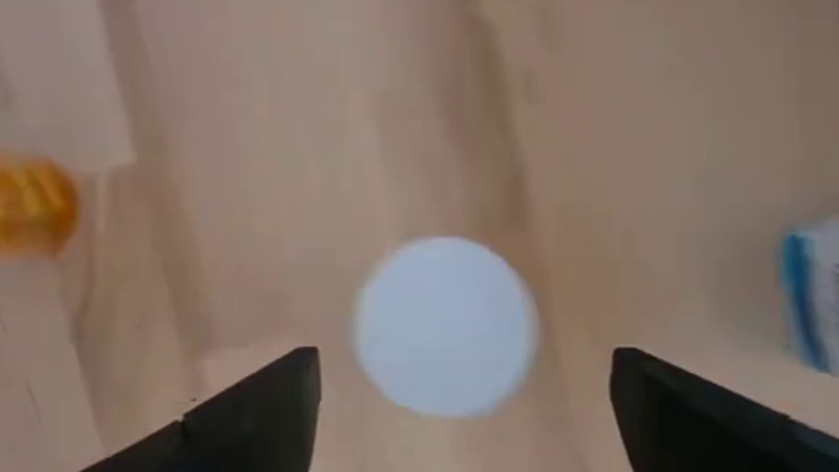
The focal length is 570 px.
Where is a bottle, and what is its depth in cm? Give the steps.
Position in the image: (444, 327)
Edges: (352, 327), (536, 327)
Span in the image = 536 − 352 = 184 px
Physical span ≈ 4.5 cm
Distance = focal length × physical span / span in the image = 570 × 4.5 / 184 = 13.9 cm
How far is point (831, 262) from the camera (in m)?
0.161
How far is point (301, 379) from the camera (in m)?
0.091
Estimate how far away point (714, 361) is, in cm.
19.5
